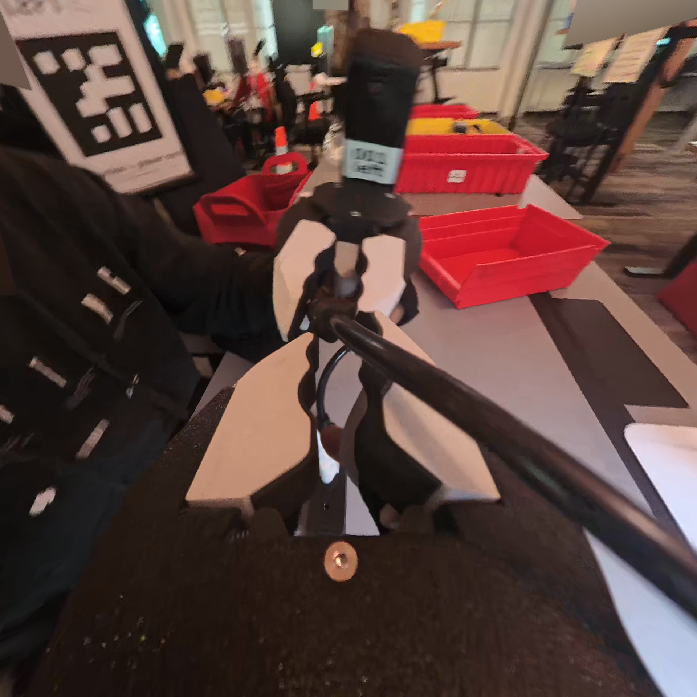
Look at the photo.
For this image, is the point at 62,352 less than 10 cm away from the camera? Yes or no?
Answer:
no
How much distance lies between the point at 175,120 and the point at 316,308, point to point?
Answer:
approximately 72.1 cm
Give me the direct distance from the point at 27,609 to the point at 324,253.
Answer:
approximately 41.7 cm
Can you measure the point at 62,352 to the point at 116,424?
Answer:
approximately 9.0 cm
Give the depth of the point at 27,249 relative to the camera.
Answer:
approximately 27.0 cm
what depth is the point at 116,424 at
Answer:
approximately 32.0 cm
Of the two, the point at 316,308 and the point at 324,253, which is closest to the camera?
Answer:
the point at 316,308
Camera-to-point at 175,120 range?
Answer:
approximately 59.6 cm
